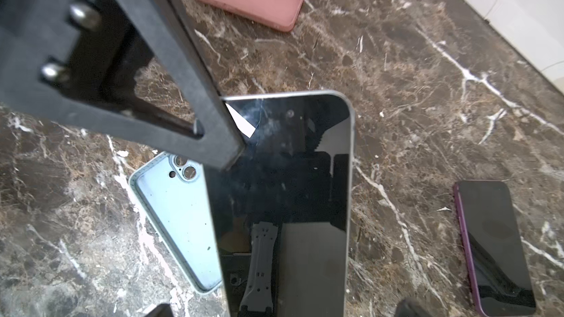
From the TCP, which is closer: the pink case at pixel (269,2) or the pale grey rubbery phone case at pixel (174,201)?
pale grey rubbery phone case
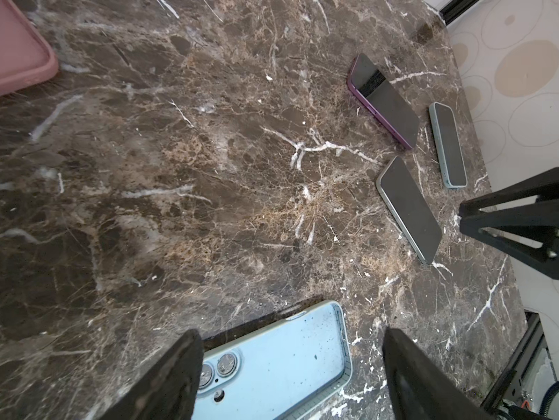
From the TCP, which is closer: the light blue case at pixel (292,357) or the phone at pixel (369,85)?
light blue case
